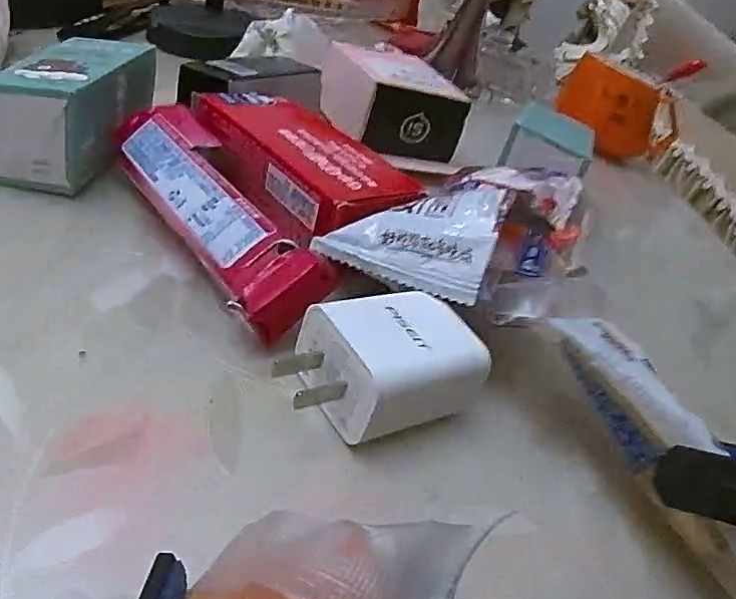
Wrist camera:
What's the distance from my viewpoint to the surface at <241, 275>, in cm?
18.9
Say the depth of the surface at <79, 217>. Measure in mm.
224
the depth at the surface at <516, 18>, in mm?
1439
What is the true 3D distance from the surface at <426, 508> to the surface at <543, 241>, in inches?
3.9
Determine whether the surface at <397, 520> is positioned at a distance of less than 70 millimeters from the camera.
no
